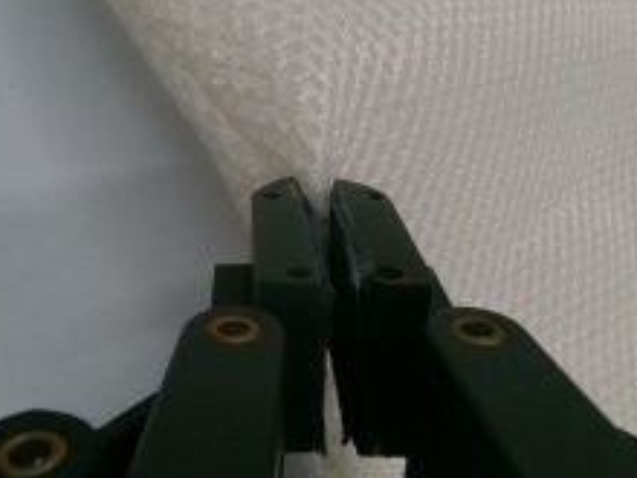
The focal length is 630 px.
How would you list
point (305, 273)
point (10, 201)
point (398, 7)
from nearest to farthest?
point (305, 273) → point (10, 201) → point (398, 7)

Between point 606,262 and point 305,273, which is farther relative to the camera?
point 606,262

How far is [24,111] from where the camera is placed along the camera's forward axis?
136mm

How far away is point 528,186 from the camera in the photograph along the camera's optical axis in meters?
0.187

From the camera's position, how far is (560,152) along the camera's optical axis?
0.644ft

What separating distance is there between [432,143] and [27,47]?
10.5 cm

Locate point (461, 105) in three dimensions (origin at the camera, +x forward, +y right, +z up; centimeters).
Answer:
(17.9, 3.9, 3.7)

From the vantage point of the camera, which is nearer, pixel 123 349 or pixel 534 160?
pixel 123 349

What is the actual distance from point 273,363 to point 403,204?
0.101m

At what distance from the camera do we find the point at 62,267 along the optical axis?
12.8 cm

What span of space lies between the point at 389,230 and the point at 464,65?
0.342ft

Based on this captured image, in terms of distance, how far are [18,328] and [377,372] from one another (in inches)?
3.04

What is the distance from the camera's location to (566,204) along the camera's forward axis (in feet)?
0.628

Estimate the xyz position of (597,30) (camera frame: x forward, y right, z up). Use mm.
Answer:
(217, 92, 70)

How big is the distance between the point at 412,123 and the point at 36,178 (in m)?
0.095

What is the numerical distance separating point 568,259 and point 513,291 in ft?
0.074

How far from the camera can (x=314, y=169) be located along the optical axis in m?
0.128

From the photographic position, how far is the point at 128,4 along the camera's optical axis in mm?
135

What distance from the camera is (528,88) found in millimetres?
195

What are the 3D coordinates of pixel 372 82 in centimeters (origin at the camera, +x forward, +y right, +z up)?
(16.0, 1.3, 3.9)

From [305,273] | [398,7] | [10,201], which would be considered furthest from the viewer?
[398,7]

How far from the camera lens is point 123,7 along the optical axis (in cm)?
13.8
